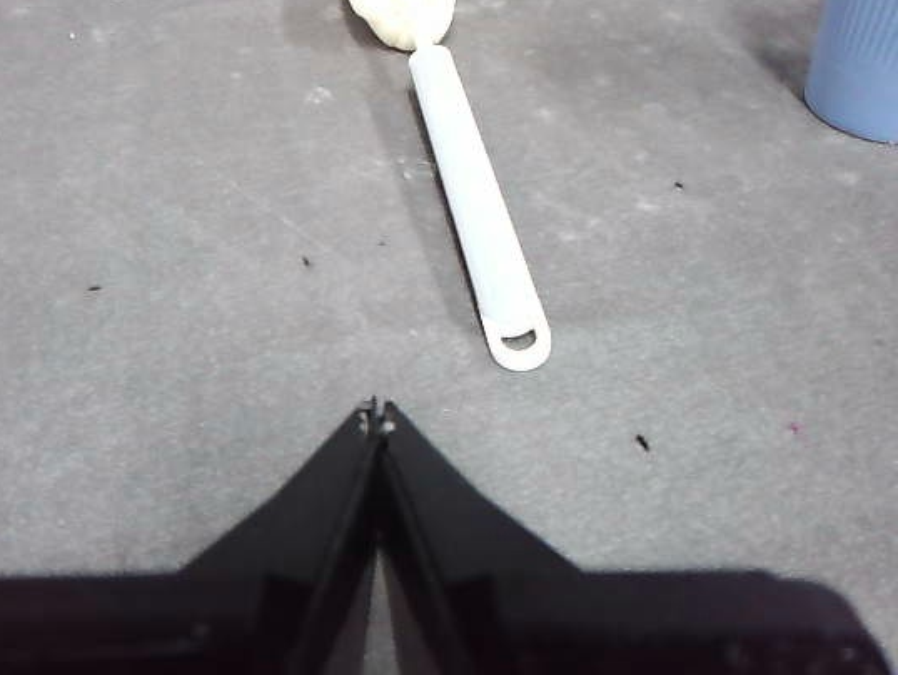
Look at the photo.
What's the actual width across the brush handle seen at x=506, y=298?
0.7 in
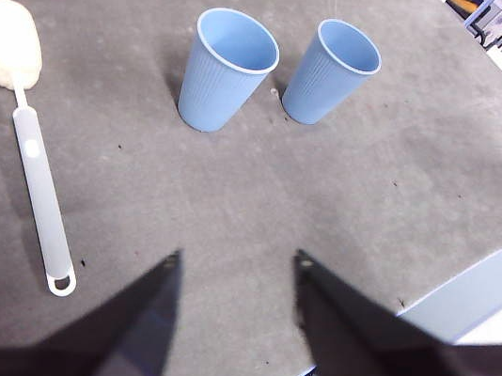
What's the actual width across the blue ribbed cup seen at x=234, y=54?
2.9 in
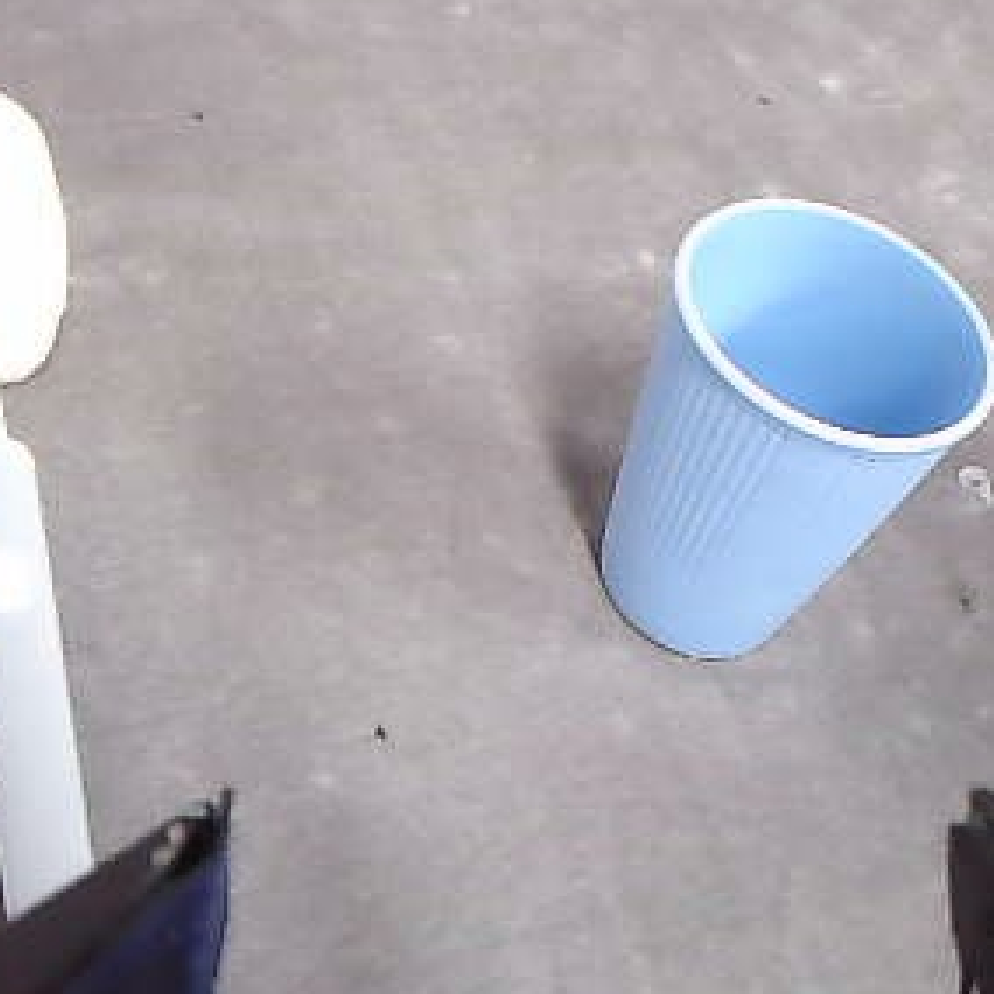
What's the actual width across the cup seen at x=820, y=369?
2.8 in
